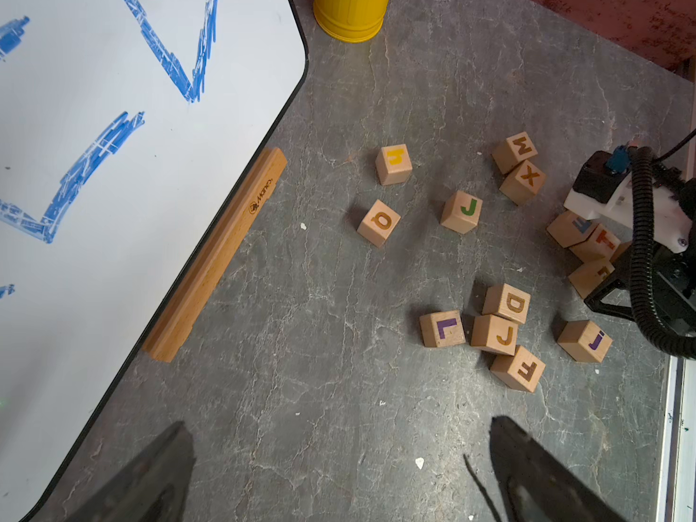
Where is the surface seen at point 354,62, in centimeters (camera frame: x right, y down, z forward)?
(0.8, -23.4, 39.6)

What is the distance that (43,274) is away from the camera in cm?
17.3

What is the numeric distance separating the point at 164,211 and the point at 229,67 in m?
0.11

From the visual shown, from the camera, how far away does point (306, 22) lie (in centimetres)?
39.8

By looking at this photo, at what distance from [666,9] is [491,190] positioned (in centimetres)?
39.6

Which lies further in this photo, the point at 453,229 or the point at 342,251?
the point at 453,229

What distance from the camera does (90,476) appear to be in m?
0.26

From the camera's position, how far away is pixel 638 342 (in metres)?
0.37

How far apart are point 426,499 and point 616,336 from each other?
270 mm

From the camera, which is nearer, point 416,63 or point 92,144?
point 92,144

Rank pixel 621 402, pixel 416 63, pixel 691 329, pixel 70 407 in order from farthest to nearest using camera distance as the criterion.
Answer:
pixel 416 63 > pixel 621 402 > pixel 691 329 > pixel 70 407

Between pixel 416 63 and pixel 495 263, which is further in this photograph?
pixel 416 63

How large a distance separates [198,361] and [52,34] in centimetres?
23.7

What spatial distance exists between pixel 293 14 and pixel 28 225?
0.827ft

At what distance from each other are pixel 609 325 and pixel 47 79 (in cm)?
51.3

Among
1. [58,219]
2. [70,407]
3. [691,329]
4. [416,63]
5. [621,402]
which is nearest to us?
[58,219]

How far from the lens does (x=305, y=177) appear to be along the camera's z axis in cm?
35.0

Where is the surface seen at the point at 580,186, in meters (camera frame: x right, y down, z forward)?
(0.211, -0.064, 0.293)

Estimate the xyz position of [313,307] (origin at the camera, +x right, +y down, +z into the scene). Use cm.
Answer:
(-3.5, 4.4, 32.0)

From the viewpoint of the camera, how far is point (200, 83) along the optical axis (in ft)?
0.73

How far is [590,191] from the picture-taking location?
28.9 centimetres

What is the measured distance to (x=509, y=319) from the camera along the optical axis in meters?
0.32

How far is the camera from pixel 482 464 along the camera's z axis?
311 mm
